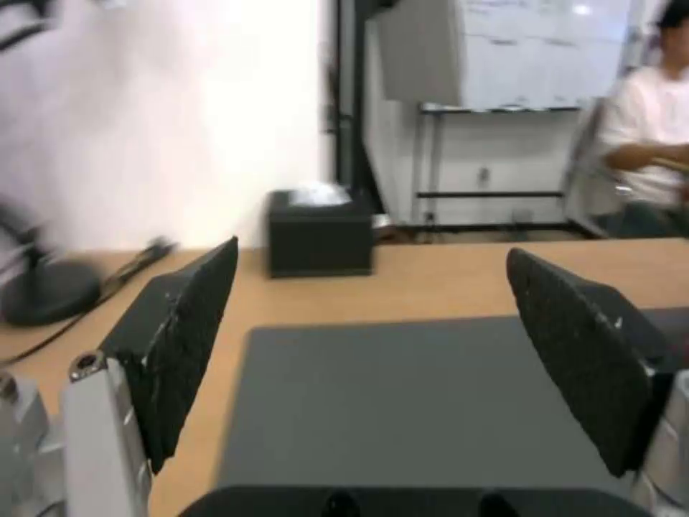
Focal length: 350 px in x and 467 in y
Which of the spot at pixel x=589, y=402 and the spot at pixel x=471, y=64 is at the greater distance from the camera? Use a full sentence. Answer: Comparing the spot at pixel x=471, y=64 and the spot at pixel x=589, y=402, the more distant object is the spot at pixel x=471, y=64.
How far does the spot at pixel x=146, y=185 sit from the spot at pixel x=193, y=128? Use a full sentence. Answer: As the crow flies, the spot at pixel x=193, y=128 to the spot at pixel x=146, y=185 is 0.132 meters.
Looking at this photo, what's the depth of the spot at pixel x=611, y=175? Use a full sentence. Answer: The range from the camera to the spot at pixel x=611, y=175 is 1.844 meters.
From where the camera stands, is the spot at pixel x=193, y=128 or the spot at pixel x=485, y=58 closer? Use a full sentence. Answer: Of the spot at pixel x=193, y=128 and the spot at pixel x=485, y=58, nearest the camera position is the spot at pixel x=193, y=128.
